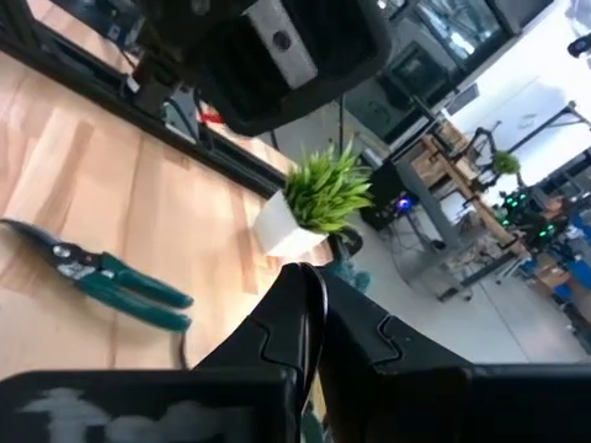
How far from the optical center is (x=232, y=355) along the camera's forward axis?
61mm

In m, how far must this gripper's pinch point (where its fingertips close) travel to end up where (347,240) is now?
0.593

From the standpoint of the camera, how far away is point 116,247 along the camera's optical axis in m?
0.355

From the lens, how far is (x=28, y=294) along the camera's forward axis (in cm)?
27.2

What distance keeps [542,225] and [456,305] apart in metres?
1.035

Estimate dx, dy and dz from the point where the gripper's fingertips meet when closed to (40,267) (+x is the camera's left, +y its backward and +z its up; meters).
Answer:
(0.198, -0.181, -0.017)

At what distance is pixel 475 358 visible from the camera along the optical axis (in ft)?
10.835

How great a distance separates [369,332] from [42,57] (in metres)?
0.496

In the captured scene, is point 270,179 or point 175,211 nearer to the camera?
point 175,211

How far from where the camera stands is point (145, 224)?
1.314 feet

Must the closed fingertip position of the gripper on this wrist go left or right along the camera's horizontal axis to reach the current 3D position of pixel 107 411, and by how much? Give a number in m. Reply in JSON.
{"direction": "left", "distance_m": 0.021}

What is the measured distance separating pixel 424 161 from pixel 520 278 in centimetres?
281.8

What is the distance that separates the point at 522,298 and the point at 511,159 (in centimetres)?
270.7

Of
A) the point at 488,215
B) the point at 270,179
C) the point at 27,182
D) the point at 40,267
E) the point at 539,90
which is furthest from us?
the point at 539,90

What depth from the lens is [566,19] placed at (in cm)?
422.3

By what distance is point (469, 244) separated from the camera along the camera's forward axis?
3.177 metres

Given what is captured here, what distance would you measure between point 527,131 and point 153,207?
4.984 m

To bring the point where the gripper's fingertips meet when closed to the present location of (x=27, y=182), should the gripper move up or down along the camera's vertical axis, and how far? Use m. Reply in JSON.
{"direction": "up", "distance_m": 0.051}

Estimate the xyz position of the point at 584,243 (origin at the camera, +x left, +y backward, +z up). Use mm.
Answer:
(-3360, -4777, -250)

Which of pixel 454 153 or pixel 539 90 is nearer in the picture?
pixel 454 153

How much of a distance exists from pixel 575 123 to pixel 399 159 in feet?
6.388

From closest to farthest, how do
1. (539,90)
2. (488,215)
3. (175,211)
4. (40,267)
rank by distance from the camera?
1. (40,267)
2. (175,211)
3. (488,215)
4. (539,90)

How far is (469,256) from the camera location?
352.5 centimetres

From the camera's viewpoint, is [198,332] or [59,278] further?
[198,332]

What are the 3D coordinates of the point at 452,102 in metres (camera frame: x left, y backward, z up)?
(-1.765, -4.566, 1.341)

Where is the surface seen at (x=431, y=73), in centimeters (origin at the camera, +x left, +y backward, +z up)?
(-158.7, -472.3, 173.7)

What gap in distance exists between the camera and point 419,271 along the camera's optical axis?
3.389 meters
